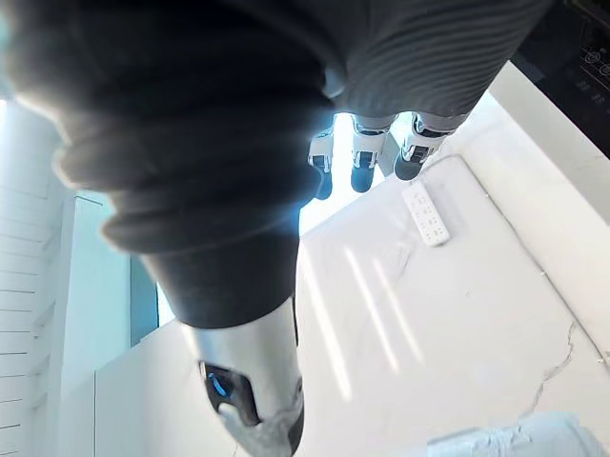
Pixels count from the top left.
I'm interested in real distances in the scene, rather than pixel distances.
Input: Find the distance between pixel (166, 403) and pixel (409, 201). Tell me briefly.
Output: About 106 centimeters.
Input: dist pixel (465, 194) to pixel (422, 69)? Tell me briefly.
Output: It's about 91 centimeters.
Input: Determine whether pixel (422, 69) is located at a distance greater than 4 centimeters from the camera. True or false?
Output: true
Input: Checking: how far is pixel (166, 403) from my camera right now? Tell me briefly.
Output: 100 centimeters from the camera.
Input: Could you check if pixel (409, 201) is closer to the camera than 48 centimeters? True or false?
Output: false
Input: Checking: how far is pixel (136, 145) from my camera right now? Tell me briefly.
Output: It's roughly 4 centimeters from the lens.
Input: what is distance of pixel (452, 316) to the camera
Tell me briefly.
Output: Somewhere near 81 centimeters.
